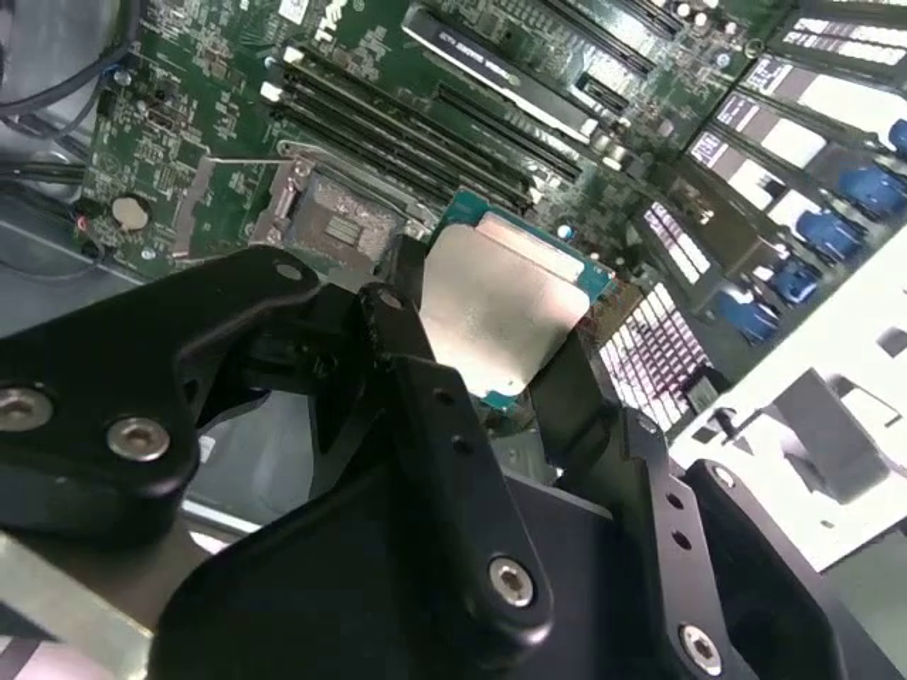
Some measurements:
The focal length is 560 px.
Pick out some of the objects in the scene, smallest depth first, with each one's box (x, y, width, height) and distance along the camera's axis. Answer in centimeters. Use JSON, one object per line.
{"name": "blue chair", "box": [889, 119, 18, 38], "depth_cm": 19.1}
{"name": "blue chair", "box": [839, 164, 68, 54], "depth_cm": 19.2}
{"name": "blue chair", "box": [795, 211, 68, 51], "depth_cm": 20.3}
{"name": "blue chair", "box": [767, 258, 54, 47], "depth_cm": 21.7}
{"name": "blue chair", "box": [716, 290, 62, 54], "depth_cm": 21.9}
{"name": "green motherboard", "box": [85, 0, 702, 278], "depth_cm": 30.2}

